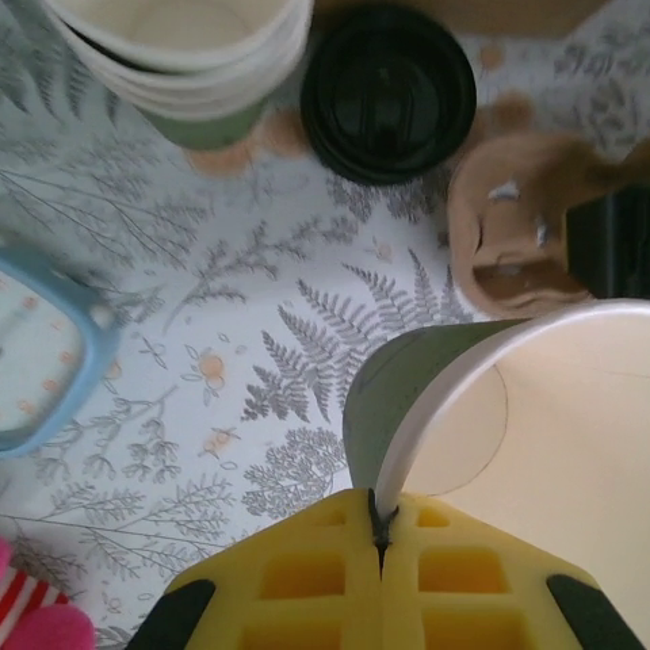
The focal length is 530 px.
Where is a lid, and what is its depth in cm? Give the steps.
Position in the image: (387, 100)
Edge pixels: (323, 162), (450, 34)
Span in pixels = sqrt((450 - 323)^2 + (162 - 34)^2) = 180 px
Real span: about 10.1 cm
Depth = focal length * real span / span in pixels = 530 * 10.1 / 180 = 29.7 cm
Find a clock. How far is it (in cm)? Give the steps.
Position in the image: (23, 337)
Edge pixels: (25, 248), (25, 452)
Span in pixels = 452 - 248 = 204 px
Real span: about 9.9 cm
Depth = focal length * real span / span in pixels = 530 * 9.9 / 204 = 25.7 cm
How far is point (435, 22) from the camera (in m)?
0.291
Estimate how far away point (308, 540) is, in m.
0.073
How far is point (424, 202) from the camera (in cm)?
33.5
